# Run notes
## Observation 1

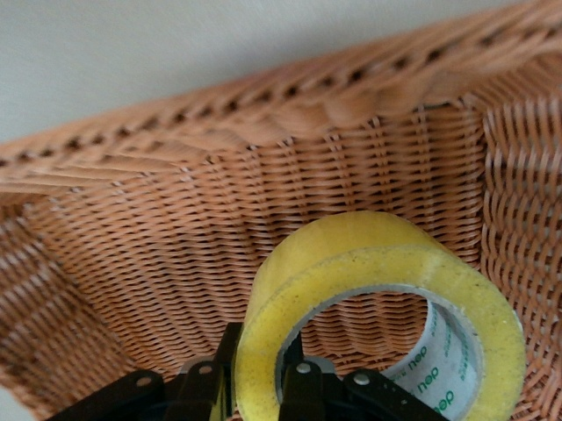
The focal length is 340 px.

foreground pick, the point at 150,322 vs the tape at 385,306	the tape at 385,306
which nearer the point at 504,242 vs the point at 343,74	the point at 343,74
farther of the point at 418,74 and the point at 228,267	the point at 228,267
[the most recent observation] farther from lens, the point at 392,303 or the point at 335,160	the point at 392,303
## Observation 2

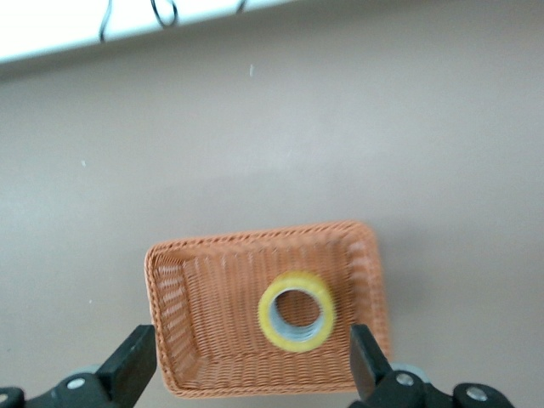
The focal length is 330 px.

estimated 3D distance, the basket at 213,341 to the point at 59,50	22.2 inches
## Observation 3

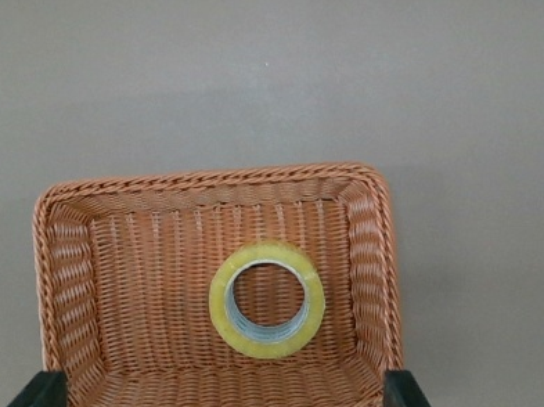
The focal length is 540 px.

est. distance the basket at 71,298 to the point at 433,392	15.3 inches
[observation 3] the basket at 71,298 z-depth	21.2 inches
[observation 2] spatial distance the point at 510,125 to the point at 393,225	8.7 inches
